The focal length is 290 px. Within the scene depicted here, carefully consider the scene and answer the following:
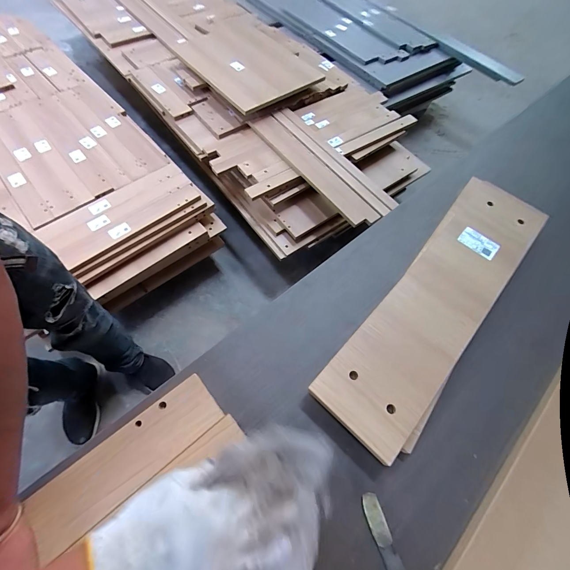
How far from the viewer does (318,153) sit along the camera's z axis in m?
1.092

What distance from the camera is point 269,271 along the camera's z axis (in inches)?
47.06

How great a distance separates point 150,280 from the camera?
1.013m

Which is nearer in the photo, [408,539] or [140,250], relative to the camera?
[408,539]

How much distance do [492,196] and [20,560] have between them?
0.806 meters

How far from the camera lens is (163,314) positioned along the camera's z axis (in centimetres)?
109.5

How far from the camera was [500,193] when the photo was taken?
0.538 m

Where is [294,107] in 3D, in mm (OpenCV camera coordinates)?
(41, -731, 1189)

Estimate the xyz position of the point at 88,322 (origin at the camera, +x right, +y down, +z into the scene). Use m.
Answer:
(-0.477, 0.092, 0.701)

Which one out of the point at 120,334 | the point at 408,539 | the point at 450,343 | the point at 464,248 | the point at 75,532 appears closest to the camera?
the point at 75,532

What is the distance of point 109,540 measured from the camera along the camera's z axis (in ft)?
0.793

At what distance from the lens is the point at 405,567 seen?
0.316m

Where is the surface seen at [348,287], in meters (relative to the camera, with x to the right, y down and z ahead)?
(0.104, 0.004, 0.473)

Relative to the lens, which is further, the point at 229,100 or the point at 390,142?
the point at 390,142

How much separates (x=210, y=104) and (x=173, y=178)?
398 mm

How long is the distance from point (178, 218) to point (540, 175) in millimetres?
1268

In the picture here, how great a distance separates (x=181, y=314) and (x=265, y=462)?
868 mm

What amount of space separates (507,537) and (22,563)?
0.497m

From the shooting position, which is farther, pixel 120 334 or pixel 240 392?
pixel 120 334

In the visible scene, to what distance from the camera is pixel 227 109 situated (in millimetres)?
1152

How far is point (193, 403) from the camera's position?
364mm

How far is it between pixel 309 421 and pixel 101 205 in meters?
0.950

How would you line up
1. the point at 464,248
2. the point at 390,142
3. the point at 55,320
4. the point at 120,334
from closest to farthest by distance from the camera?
the point at 464,248 → the point at 55,320 → the point at 120,334 → the point at 390,142
